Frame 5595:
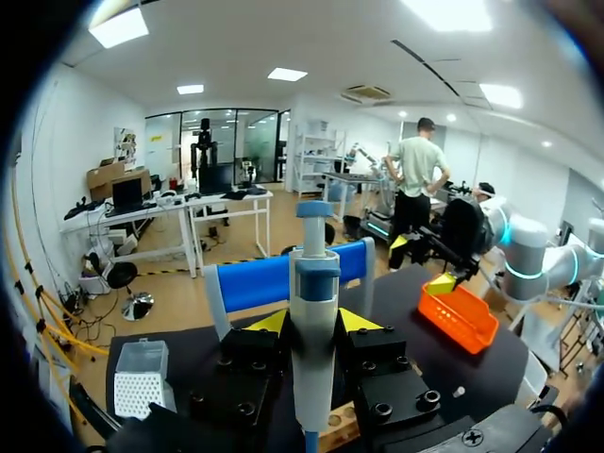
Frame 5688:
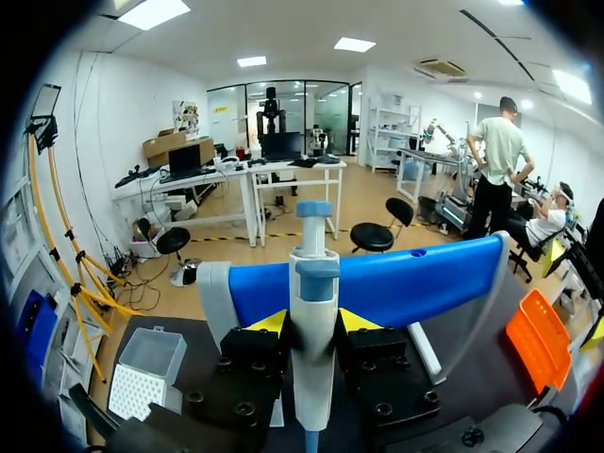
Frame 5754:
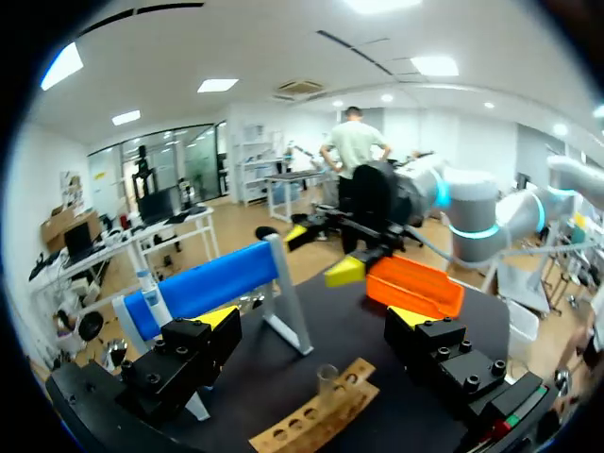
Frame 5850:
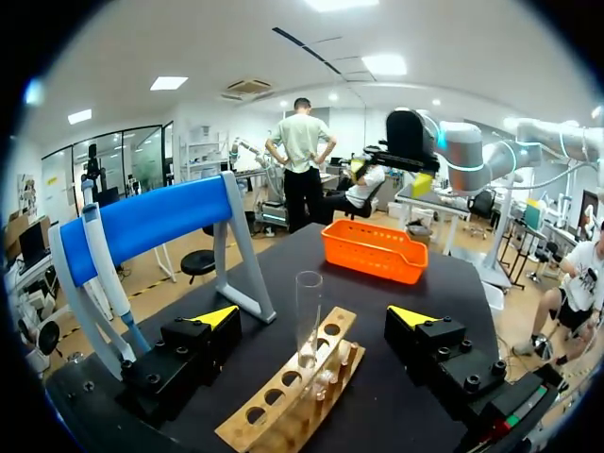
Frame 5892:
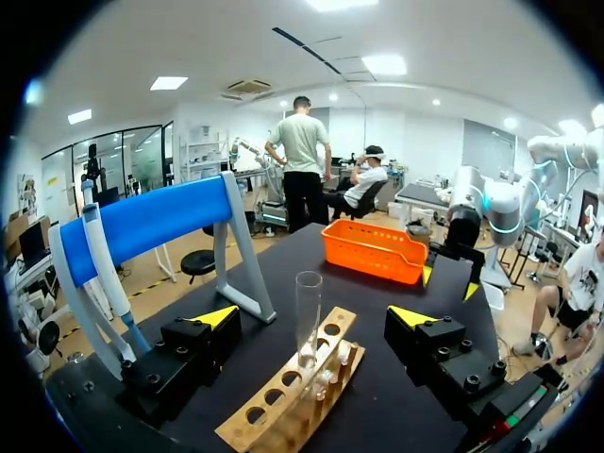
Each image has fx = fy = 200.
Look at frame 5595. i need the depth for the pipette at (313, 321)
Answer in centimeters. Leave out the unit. 9
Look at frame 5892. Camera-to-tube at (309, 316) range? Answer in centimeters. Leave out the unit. 15
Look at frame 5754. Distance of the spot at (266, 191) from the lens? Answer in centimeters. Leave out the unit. 459
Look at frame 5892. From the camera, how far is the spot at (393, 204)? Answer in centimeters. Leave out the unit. 352
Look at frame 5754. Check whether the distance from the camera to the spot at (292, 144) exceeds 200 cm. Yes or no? Yes
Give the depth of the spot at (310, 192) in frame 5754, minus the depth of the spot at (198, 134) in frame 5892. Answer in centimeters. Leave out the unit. 163
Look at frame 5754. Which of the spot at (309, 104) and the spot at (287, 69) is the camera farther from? spot at (309, 104)
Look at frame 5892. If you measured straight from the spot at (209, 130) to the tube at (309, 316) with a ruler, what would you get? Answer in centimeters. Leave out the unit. 520
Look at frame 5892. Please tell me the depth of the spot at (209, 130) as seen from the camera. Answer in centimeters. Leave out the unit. 393
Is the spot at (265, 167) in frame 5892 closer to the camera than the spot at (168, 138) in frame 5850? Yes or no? Yes
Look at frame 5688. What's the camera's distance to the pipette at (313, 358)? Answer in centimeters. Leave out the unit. 10
